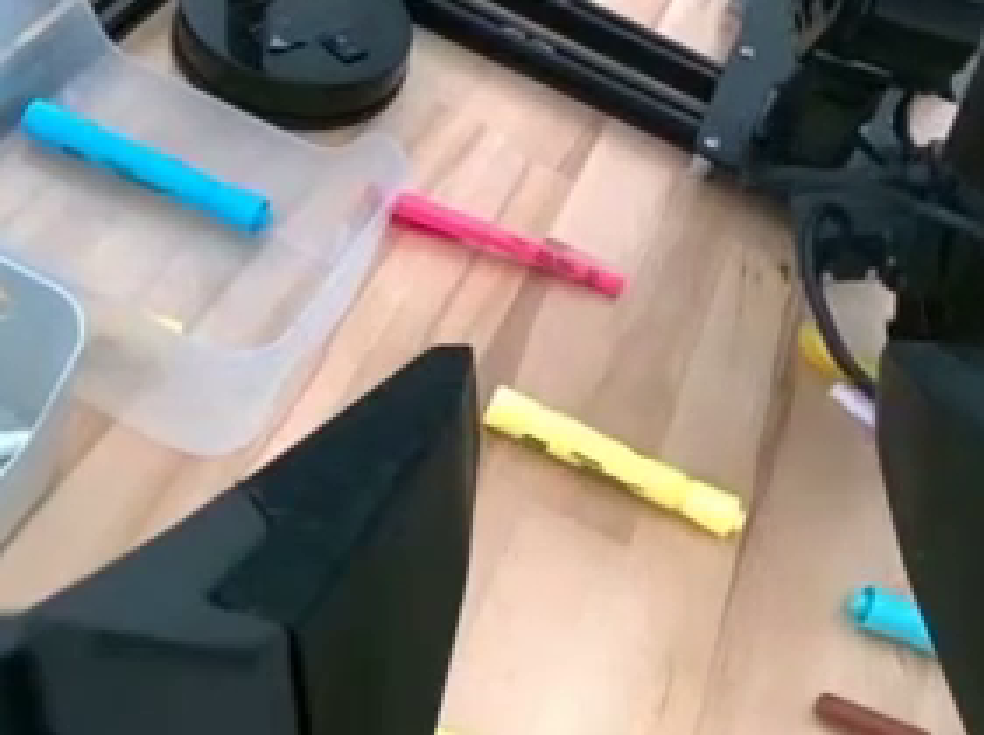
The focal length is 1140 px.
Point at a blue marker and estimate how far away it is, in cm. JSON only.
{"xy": [57, 127], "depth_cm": 51.3}
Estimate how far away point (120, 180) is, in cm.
52.7
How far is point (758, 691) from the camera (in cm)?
45.1
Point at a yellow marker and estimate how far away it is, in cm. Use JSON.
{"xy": [516, 418], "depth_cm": 49.2}
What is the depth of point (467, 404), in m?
0.095
